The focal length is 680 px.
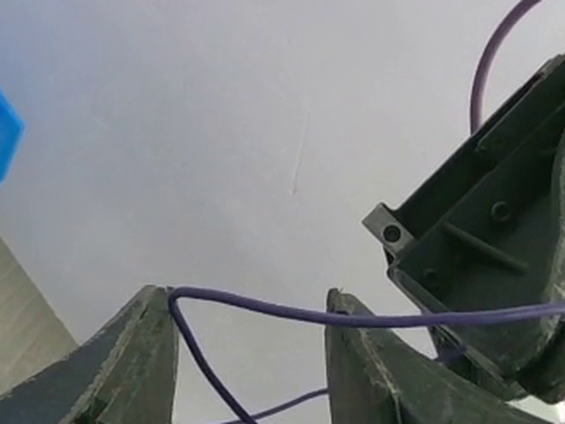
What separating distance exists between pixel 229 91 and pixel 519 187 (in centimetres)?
55.8

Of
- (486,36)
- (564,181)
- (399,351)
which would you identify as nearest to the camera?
(399,351)

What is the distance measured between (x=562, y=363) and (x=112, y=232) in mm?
707

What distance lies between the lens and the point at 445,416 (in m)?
0.078

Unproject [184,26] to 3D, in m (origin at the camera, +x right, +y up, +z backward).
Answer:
(-0.105, 0.198, -0.721)

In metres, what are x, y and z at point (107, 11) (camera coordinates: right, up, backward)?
(-0.188, 0.215, -0.719)

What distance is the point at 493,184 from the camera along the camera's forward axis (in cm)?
21.5

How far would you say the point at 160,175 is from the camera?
77.6 cm

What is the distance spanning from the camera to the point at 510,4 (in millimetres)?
703

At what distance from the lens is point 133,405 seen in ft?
0.305

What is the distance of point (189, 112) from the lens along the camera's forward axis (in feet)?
2.465

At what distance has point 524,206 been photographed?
0.696 feet

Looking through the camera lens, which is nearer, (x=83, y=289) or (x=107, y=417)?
(x=107, y=417)

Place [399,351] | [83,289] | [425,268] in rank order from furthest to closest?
1. [83,289]
2. [425,268]
3. [399,351]

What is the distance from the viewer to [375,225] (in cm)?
23.2

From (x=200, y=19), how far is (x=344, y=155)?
8.48 inches

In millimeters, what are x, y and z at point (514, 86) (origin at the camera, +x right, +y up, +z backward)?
(245, 133, -721)

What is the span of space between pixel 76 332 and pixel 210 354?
0.558ft

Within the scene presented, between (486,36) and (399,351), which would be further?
(486,36)

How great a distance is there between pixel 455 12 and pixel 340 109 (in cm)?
15.4

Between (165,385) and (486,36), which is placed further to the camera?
(486,36)

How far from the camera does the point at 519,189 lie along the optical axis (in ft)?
0.702

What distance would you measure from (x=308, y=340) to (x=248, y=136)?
268mm
